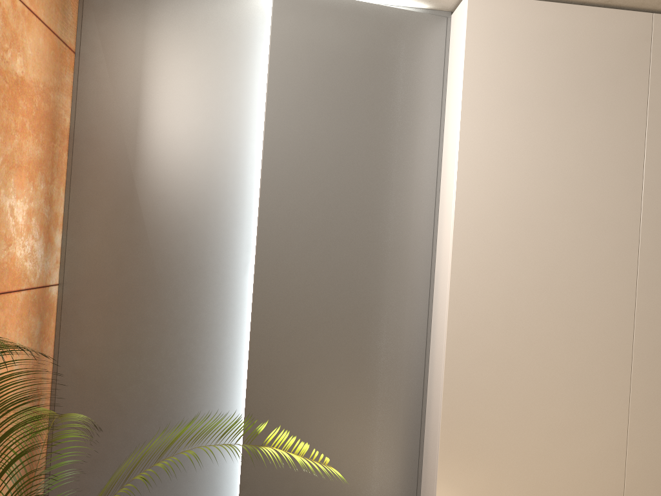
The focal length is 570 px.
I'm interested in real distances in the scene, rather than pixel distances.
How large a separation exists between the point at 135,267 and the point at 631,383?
2.13 meters

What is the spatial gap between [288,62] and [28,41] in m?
0.95

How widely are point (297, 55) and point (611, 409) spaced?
1963 mm

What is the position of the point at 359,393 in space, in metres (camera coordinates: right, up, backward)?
(0.13, -0.62, -2.45)

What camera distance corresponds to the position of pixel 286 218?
2.36 meters

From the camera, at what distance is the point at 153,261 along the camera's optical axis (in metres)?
2.42

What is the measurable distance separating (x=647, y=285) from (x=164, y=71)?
7.29 feet

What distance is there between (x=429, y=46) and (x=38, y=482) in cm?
246

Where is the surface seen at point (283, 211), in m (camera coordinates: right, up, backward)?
(-0.20, 0.15, -2.36)

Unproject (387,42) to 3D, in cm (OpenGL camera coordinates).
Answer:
(25, 88, -247)

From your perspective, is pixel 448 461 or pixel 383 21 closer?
pixel 448 461

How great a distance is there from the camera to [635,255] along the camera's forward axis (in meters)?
2.39

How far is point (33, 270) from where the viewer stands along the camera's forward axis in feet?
7.01

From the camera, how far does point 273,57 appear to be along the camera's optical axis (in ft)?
7.68

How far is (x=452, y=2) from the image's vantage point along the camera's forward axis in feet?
8.06

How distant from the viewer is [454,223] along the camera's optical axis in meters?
2.32

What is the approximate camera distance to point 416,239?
2.51m

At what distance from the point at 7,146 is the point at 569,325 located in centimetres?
220

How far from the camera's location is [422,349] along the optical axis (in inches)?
99.4
